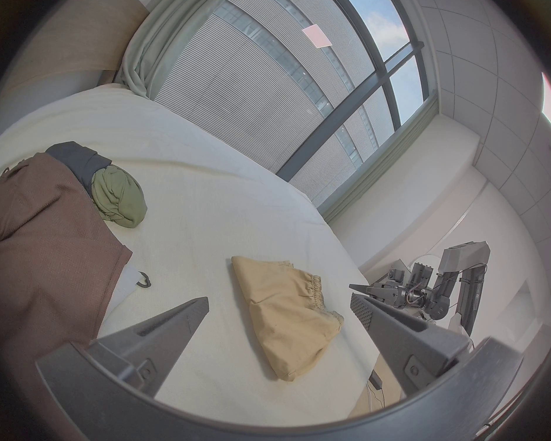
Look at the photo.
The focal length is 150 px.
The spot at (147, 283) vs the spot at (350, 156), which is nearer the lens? The spot at (147, 283)
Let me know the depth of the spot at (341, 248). 1128 millimeters
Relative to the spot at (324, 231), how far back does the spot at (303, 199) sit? 296 millimeters
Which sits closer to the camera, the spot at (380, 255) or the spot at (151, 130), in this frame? The spot at (151, 130)
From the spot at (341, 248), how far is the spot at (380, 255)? 1264 millimeters
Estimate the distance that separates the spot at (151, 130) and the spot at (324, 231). 1158 millimeters
